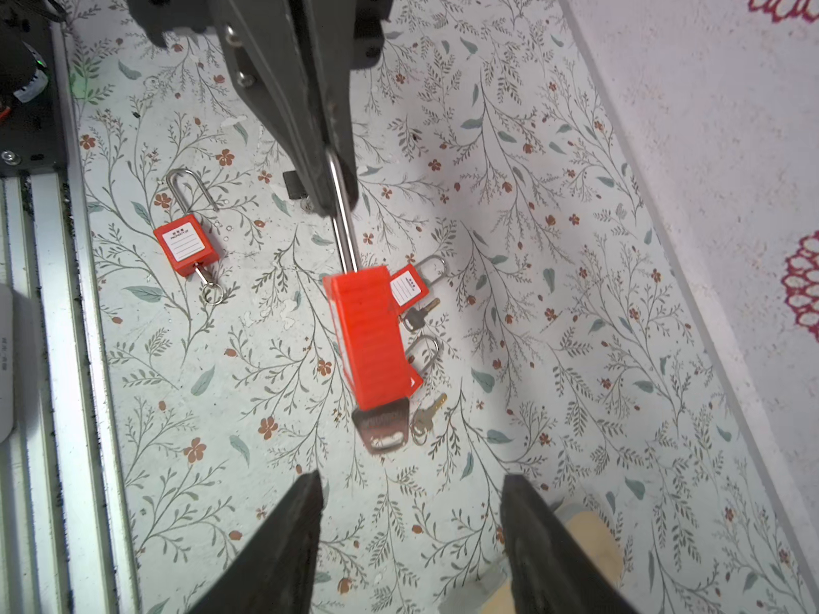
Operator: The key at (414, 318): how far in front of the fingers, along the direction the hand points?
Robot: 0.283 meters
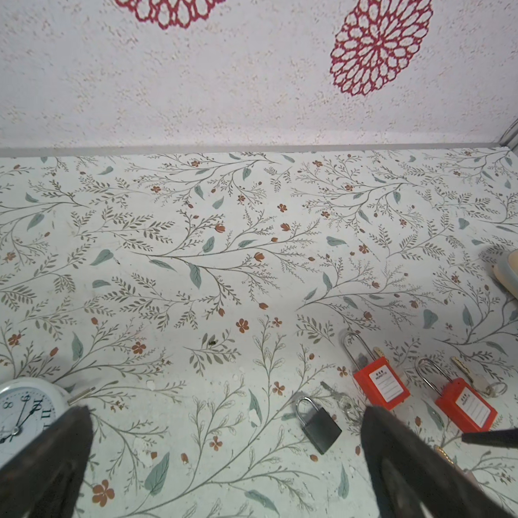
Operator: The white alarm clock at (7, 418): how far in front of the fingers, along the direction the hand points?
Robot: 0.110 meters
